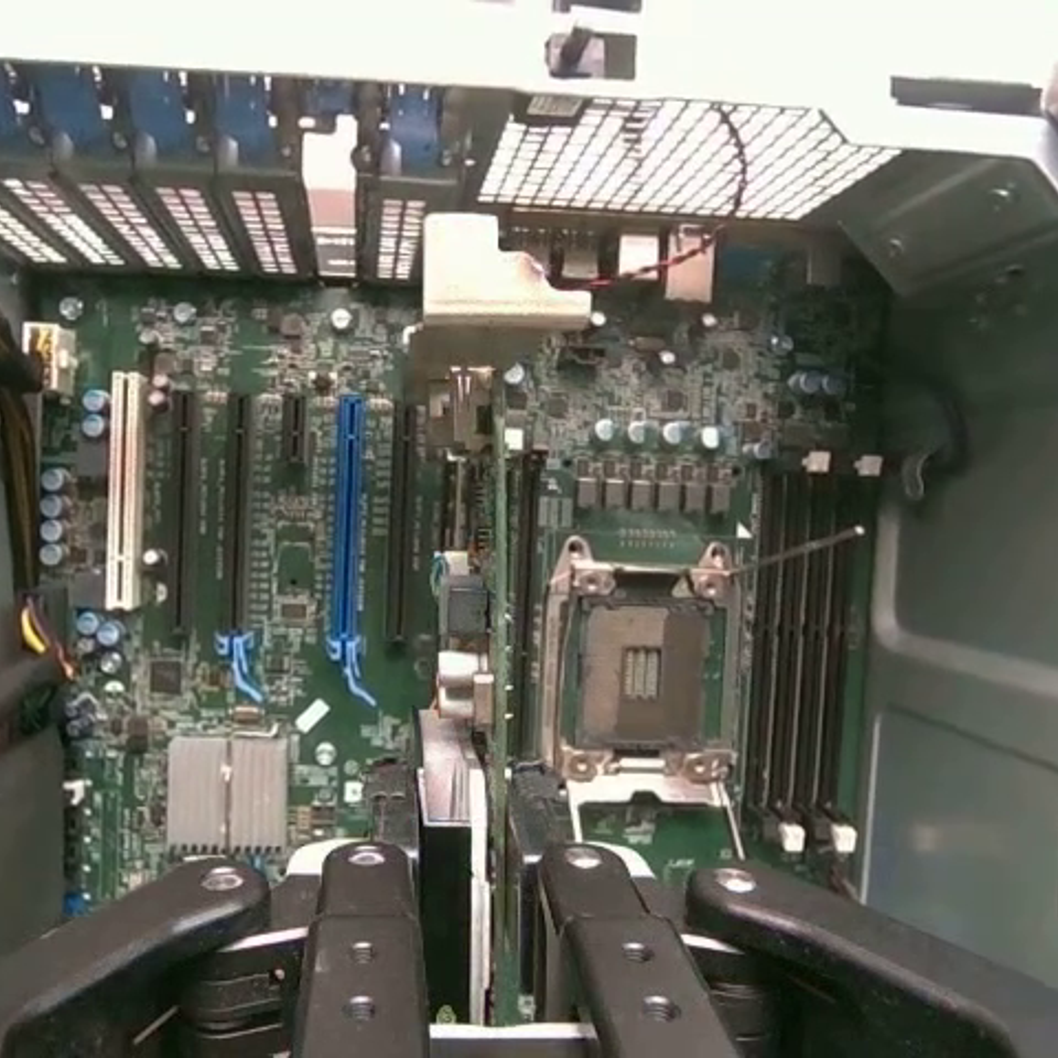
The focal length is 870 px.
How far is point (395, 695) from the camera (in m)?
0.331
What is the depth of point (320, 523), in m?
0.327
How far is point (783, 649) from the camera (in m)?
0.335
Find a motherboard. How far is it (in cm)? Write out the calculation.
Location: (318, 560)
Endpoints: (68, 595), (867, 557)
Size in pixels = √((867 − 68)² + (595 − 557)²) = 800 px
Actual size ≈ 30.7 cm
Depth = focal length × actual size / size in pixels = 870 × 30.7 / 800 = 33.4 cm
